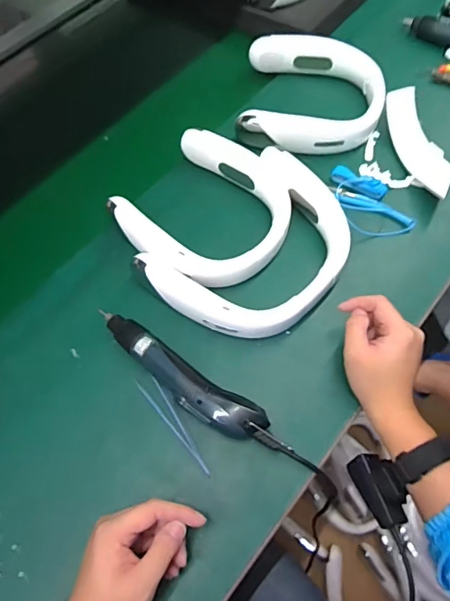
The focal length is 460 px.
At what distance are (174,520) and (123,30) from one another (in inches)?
80.17

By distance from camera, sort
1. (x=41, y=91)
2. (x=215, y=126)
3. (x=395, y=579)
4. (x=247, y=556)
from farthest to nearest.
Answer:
(x=41, y=91) → (x=395, y=579) → (x=215, y=126) → (x=247, y=556)

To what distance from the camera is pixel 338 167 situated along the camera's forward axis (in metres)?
0.631

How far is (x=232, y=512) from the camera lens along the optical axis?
45.1cm

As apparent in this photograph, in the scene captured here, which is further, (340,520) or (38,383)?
(340,520)

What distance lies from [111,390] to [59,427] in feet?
0.216

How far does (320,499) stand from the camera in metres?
1.107

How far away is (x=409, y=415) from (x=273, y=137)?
1.331ft

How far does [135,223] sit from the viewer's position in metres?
0.560

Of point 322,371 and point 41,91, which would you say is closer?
point 322,371

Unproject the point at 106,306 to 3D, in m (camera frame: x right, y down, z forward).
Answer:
(-0.145, 0.007, 0.567)

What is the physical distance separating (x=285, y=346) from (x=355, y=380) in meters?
0.098

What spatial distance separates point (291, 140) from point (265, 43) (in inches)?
7.38

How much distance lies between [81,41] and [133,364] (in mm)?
1806

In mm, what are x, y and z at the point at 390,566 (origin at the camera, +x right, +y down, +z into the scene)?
(384, 616, 1072)

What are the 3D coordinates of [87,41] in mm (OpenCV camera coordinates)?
(-560, -1058, 1886)

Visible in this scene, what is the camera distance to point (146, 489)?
0.467m

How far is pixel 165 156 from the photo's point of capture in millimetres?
643

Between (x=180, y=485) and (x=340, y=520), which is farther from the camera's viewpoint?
(x=340, y=520)

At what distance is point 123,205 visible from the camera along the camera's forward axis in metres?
0.570

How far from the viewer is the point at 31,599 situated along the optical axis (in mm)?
423

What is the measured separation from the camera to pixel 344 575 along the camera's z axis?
3.437 feet

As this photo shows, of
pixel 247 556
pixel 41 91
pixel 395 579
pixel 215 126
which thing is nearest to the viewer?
pixel 247 556
